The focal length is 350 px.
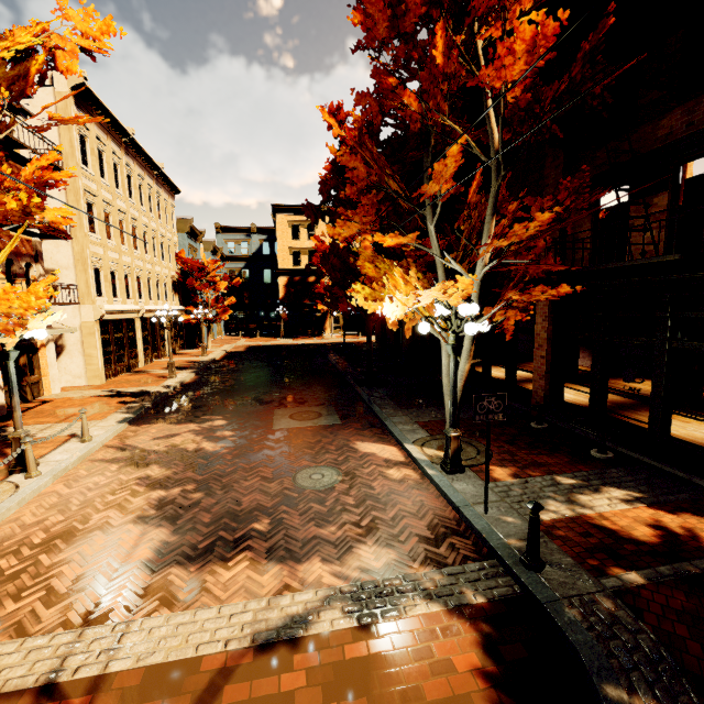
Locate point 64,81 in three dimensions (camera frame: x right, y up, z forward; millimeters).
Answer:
(-12245, 11496, 14984)

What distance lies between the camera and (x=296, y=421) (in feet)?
36.1

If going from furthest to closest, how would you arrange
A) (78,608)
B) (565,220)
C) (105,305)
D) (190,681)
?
(105,305), (565,220), (78,608), (190,681)

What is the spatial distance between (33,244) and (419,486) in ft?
56.5

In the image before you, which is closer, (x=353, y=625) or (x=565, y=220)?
(x=353, y=625)

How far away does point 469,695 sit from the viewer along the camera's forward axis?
3199 millimetres

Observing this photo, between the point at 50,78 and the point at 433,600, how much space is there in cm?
2299

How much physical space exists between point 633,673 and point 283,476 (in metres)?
5.85

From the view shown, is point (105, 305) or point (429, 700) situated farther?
point (105, 305)

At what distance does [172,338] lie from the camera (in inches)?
1098

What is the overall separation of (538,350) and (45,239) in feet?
62.2

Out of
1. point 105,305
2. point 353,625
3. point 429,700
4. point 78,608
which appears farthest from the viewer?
point 105,305

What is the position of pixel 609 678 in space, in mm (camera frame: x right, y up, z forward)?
(2344, -2964, 3199)

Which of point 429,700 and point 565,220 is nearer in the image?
point 429,700

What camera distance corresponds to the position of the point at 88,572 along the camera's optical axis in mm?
4824

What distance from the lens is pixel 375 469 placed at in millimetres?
7715

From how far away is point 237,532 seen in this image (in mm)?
5613

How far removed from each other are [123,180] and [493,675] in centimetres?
2561

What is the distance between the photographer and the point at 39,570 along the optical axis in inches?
192

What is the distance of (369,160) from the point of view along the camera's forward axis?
8367 millimetres

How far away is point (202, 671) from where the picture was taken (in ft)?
11.4

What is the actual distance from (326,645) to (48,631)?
3130 mm

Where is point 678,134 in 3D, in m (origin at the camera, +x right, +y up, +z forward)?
(6.33, 4.22, 6.84)
